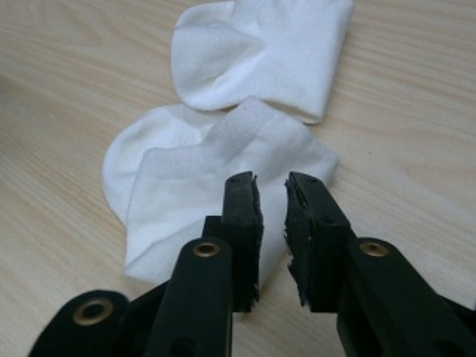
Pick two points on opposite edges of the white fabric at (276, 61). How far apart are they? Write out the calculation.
Actual size ≈ 8.3 cm
Opposite edges: (171, 61), (336, 61)
Size in pixels = 336 - 171 = 165 px
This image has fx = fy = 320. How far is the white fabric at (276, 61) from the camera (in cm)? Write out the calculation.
Depth = focal length * actual size / size in pixels = 320 * 8.3 / 165 = 16.1 cm
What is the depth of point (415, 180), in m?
0.15
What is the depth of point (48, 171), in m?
0.17
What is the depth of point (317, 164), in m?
0.14
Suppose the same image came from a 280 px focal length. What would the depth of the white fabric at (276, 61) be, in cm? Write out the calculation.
Depth = focal length * actual size / size in pixels = 280 * 8.3 / 165 = 14.1 cm
